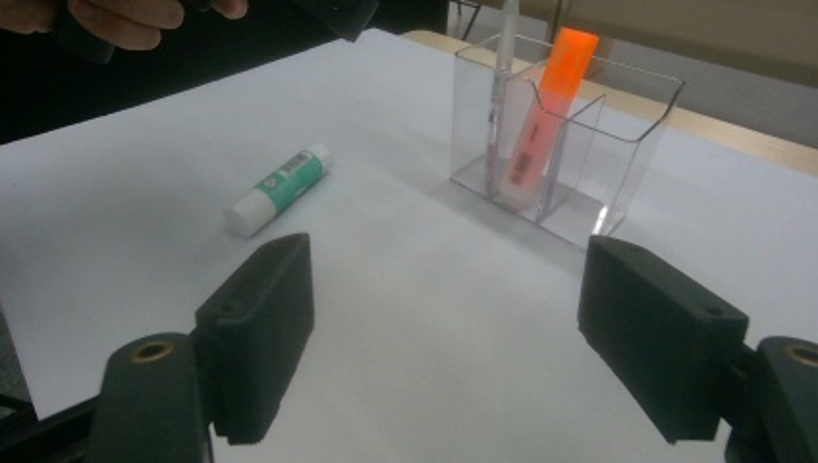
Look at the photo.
> How much is the width of the glue stick seen at <271, 197>? A rough figure will do.
Something like 1 inch.
> From end to end, how long is the glue stick seen at <271, 197>? A rough figure will do.
It's about 4 inches long.
> Report the depth value at the glue stick seen at <271, 197>. A rough figure will do.
It's about 12 inches away.
> how far away is the orange highlighter from the camera in this shot
A rough figure will do.
Estimated at 10 inches.
